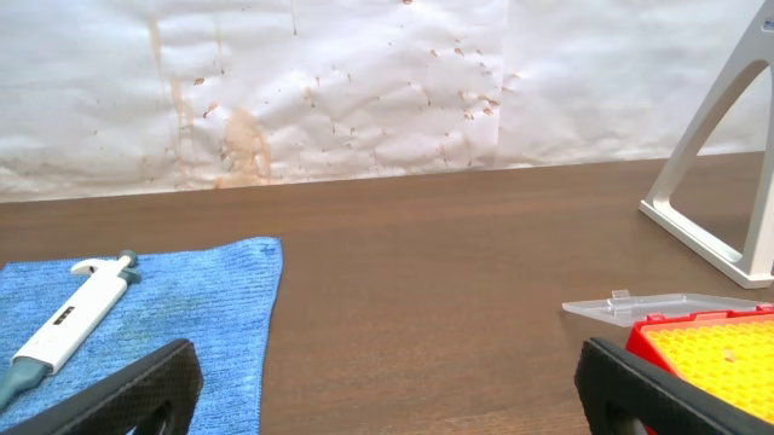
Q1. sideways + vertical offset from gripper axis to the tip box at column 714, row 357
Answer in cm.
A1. Right by 19.7 centimeters and down by 10.6 centimeters.

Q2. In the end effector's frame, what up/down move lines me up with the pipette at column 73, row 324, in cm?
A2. Down by 14.9 centimeters.

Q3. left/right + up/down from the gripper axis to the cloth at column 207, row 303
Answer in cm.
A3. Left by 17.6 centimeters and down by 16.3 centimeters.

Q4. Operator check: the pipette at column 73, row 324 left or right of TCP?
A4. Left.

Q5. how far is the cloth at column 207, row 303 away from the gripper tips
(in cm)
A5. 32.1 centimeters.

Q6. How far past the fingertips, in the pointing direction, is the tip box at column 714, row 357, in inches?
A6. 4.6 inches.

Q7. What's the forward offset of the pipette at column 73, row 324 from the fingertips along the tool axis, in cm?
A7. 16.2 centimeters.

